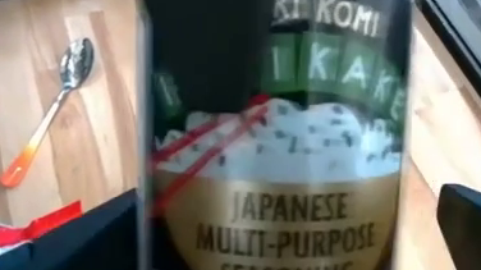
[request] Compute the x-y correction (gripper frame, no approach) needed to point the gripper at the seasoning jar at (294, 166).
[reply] 0.006 m left and 0.027 m up.
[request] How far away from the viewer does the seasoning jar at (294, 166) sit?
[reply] Roughly 0.068 m.
